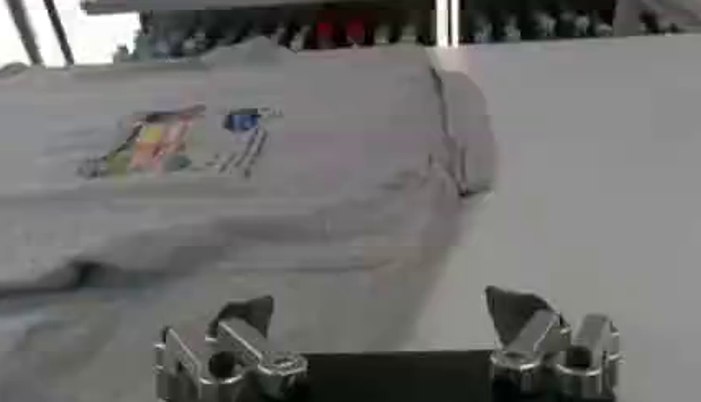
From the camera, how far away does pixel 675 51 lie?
1.825 ft

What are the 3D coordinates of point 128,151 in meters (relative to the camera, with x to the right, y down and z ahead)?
(-0.191, -0.043, 0.475)

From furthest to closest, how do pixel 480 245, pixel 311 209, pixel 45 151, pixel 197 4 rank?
pixel 197 4 → pixel 45 151 → pixel 311 209 → pixel 480 245

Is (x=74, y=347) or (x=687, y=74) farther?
(x=687, y=74)

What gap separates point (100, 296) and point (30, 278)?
46 millimetres

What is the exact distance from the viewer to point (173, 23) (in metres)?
1.634

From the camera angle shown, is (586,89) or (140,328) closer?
(140,328)

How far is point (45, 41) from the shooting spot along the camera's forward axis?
7.096ft

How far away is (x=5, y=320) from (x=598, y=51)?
1.909 feet

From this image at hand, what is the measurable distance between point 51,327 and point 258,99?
1.003 feet

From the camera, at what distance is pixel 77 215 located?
39.4 centimetres

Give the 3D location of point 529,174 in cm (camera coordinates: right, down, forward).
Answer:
(12.8, -1.9, 38.4)

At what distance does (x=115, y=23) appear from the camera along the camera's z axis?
2105mm

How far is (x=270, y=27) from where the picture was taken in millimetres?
1575

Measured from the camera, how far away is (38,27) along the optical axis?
2.128 meters

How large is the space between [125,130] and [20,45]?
211.9 cm

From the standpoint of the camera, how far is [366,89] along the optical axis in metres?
0.538

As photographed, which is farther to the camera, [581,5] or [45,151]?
[581,5]

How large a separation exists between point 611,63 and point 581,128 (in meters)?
0.162

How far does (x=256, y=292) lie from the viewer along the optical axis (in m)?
0.308

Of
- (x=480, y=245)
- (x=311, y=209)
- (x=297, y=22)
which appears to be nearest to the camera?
(x=480, y=245)

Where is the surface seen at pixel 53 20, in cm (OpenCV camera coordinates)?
(-73.9, -45.0, 136.0)

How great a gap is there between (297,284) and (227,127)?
23.4 cm
